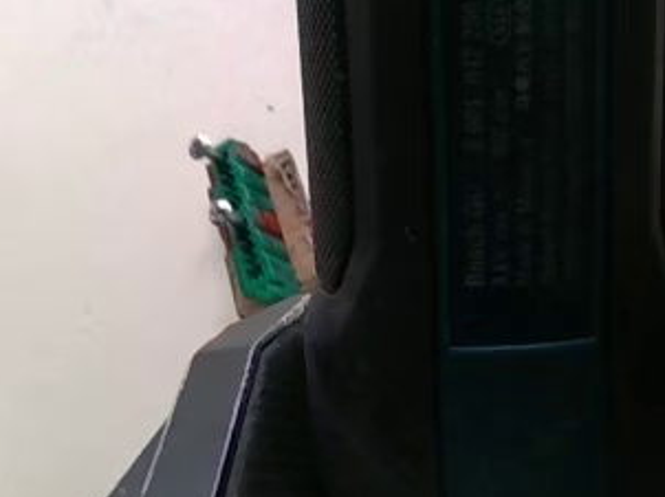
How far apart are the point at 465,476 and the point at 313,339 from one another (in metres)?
0.017

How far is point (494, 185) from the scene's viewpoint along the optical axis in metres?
0.064

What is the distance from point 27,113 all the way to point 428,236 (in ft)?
0.705

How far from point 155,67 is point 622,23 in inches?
7.74

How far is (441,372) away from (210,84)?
0.177m

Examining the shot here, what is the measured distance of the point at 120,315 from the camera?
0.741 feet

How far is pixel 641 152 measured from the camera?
0.065 m

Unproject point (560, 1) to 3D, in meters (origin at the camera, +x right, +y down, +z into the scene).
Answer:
(0.016, -0.018, 0.061)

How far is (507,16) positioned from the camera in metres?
0.061

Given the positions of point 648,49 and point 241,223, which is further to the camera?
point 241,223

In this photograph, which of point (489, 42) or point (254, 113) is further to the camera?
point (254, 113)

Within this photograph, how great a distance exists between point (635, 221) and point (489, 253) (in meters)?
0.012

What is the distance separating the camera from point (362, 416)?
0.073 meters

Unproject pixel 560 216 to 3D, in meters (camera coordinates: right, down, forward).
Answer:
(0.017, -0.002, 0.065)

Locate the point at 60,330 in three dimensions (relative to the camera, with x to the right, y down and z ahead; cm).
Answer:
(-6.9, 2.1, 23.2)

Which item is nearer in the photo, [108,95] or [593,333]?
[593,333]

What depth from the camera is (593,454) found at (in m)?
0.071

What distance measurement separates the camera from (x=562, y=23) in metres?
0.061

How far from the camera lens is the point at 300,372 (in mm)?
81

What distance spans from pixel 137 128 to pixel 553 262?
18.9 centimetres

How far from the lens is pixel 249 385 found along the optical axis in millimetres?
73
